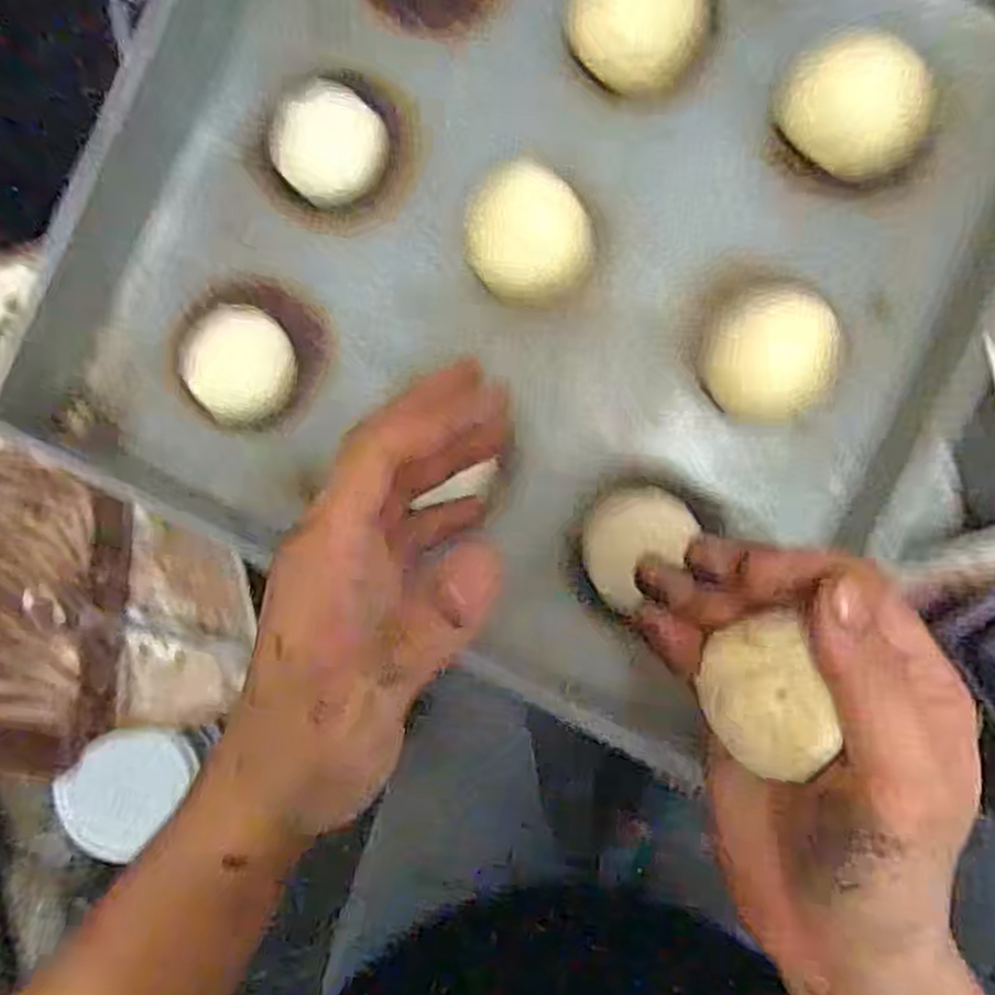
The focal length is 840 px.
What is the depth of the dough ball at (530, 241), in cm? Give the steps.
Opposite edges: (528, 159), (528, 304)
Physical span ≈ 7.5 cm
Span in pixels = 304 - 159 = 145 px
Depth = focal length × physical span / span in pixels = 840 × 7.5 / 145 = 43.4 cm
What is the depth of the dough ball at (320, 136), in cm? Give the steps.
Opposite edges: (327, 77), (327, 210)
Physical span ≈ 6.9 cm
Span in pixels = 210 - 77 = 133 px
Depth = focal length × physical span / span in pixels = 840 × 6.9 / 133 = 43.6 cm
